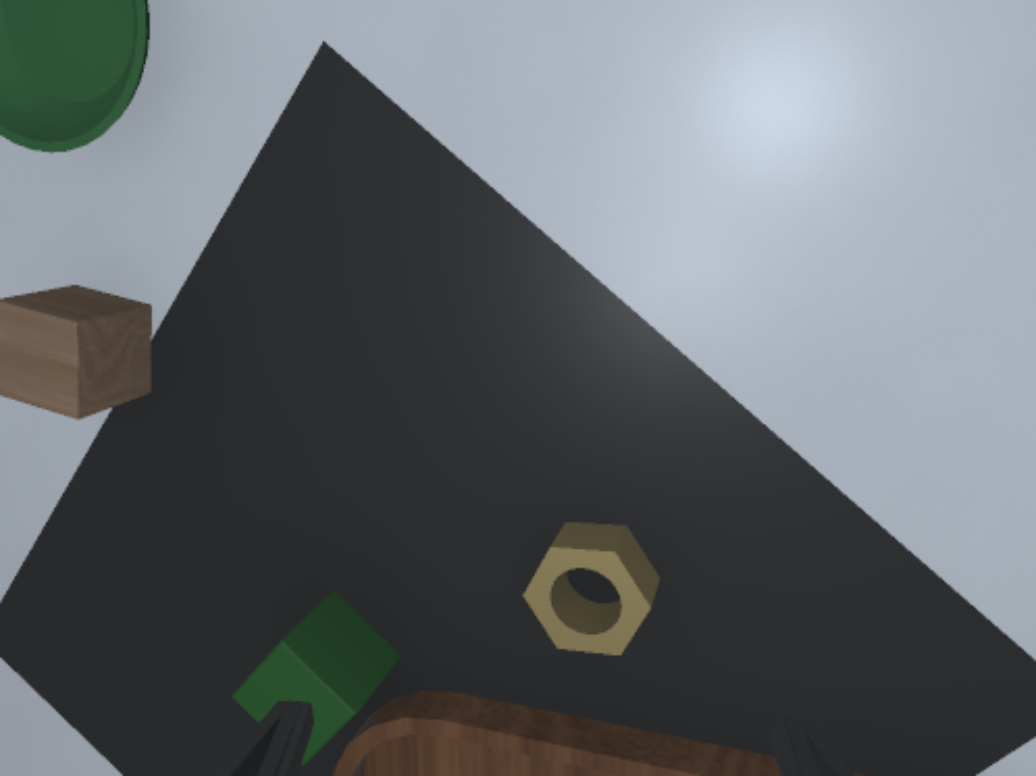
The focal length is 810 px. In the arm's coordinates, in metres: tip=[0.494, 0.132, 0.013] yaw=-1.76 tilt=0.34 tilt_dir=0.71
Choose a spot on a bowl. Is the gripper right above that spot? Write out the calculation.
Bowl: pixel (36, 5)
Where the gripper would land: (639, 498)
Offset right in the image ≈ -0.192 m
Offset up in the image ≈ 0.137 m
Image right, in the arm's axes = (cos(yaw), sin(yaw)) = (cos(-1.76), sin(-1.76)) = (-0.188, -0.982)
Image up, in the arm's axes = (-sin(yaw), cos(yaw)) = (0.982, -0.188)
Move = offset right × image right + offset up × image up = -0.192 × (-0.188, -0.982) + 0.137 × (0.982, -0.188) = (0.171, 0.163) m
Goal = tip + move = (0.494, 0.132) + (0.171, 0.163) = (0.665, 0.295) m
Length of the move = √(0.171² + 0.163²) = 0.236 m
Lined up (within 0.02 m)? 0.236 ≥ 0.02, so no
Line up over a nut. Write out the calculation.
Nut: pixel (585, 614)
Where the gripper would land: (639, 498)
Offset right in the image ≈ -0.013 m
Offset up in the image ≈ -0.035 m
Image right, in the arm's axes = (cos(yaw), sin(yaw)) = (cos(-1.76), sin(-1.76)) = (-0.188, -0.982)
Image up, in the arm's axes = (-sin(yaw), cos(yaw)) = (0.982, -0.188)
Move = offset right × image right + offset up × image up = -0.013 × (-0.188, -0.982) + (-0.035) × (0.982, -0.188) = (-0.032, 0.019) m
Goal = tip + move = (0.494, 0.132) + (-0.032, 0.019) = (0.462, 0.151) m
Length of the move = √((-0.032)² + 0.019²) = 0.037 m
Lined up before moving (within 0.02 m)? 0.037 ≥ 0.02, so no
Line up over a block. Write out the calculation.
Block: pixel (321, 670)
Where the gripper would land: (639, 498)
Offset right in the image ≈ -0.090 m
Offset up in the image ≈ -0.058 m
Image right, in the arm's axes = (cos(yaw), sin(yaw)) = (cos(-1.76), sin(-1.76)) = (-0.188, -0.982)
Image up, in the arm's axes = (-sin(yaw), cos(yaw)) = (0.982, -0.188)
Move = offset right × image right + offset up × image up = -0.090 × (-0.188, -0.982) + (-0.058) × (0.982, -0.188) = (-0.040, 0.099) m
Goal = tip + move = (0.494, 0.132) + (-0.040, 0.099) = (0.454, 0.231) m
Length of the move = √((-0.040)² + 0.099²) = 0.107 m
Lined up before moving (within 0.02 m)? 0.107 ≥ 0.02, so no
